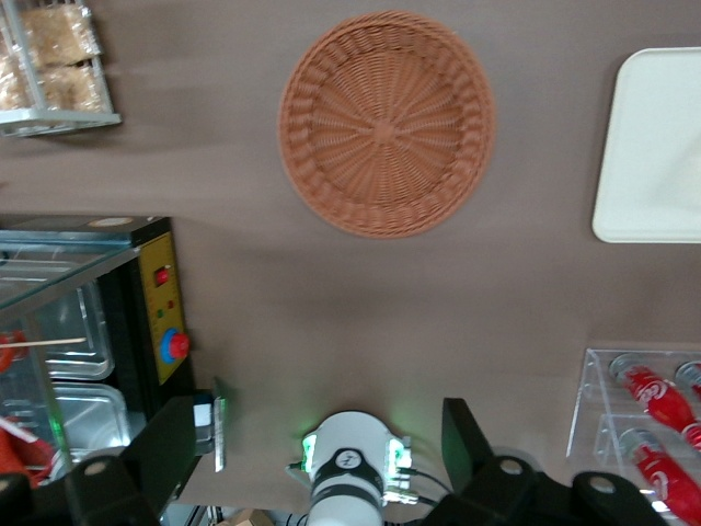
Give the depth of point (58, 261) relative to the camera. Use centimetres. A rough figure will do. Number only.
53
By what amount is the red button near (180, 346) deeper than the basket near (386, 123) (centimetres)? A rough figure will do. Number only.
10
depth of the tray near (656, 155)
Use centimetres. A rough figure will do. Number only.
60
